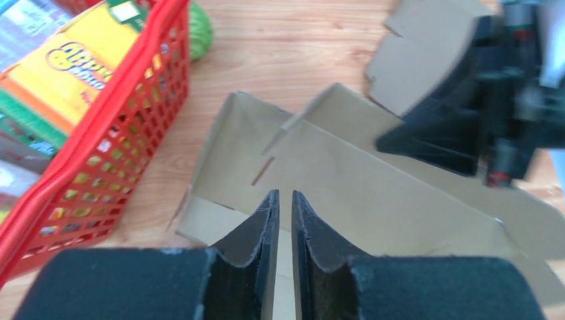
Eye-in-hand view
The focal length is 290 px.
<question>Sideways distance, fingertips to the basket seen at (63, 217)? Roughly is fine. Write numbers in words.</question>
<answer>Nineteen centimetres to the left.</answer>
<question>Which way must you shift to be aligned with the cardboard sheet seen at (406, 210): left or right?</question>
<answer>Right.</answer>
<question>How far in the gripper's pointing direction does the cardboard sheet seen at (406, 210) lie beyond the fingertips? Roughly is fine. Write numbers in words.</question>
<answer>Eight centimetres.</answer>
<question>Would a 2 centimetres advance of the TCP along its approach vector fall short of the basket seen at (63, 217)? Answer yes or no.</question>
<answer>Yes.</answer>
